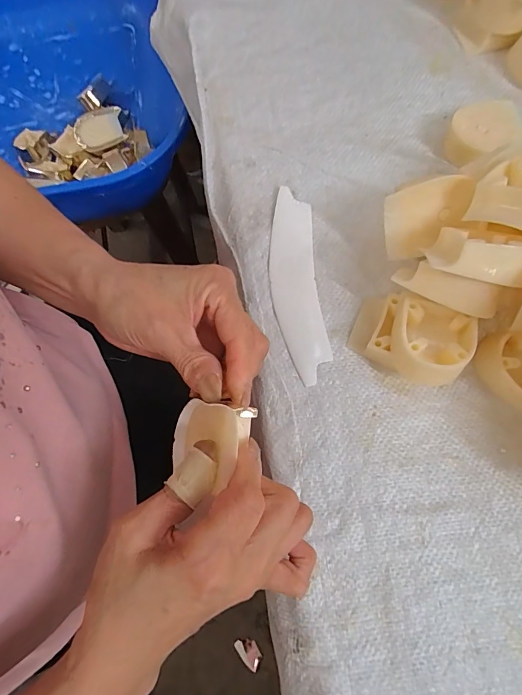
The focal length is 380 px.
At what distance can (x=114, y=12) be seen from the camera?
28.54 inches

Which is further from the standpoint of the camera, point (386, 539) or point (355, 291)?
point (355, 291)

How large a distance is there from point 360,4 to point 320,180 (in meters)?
0.203

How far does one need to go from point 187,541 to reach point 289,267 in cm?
20.4

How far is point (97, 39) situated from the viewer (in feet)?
2.393

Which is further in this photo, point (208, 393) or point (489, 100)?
point (489, 100)

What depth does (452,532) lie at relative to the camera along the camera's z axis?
240mm

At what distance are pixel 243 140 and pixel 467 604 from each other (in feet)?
1.232

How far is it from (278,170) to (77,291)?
0.621ft

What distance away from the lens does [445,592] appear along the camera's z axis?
0.229m

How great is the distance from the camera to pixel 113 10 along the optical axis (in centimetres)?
72.3

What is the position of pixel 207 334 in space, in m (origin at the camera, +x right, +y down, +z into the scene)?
(-0.033, -0.007, 0.235)

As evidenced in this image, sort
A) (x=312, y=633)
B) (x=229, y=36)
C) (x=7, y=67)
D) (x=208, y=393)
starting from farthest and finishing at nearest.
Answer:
(x=7, y=67), (x=229, y=36), (x=312, y=633), (x=208, y=393)

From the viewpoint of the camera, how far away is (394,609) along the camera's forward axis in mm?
227

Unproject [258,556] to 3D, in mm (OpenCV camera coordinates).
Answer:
(-1, 101, 180)

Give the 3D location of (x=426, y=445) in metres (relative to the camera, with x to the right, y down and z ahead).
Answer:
(0.112, 0.068, 0.257)

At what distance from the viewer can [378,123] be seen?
0.337m

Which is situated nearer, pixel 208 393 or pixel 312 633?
pixel 208 393

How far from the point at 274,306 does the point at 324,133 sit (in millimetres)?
161

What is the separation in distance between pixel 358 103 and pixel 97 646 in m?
0.418

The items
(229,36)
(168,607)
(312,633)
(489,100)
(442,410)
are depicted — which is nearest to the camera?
(168,607)

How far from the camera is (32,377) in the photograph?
0.225 metres

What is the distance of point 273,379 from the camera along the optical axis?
273mm
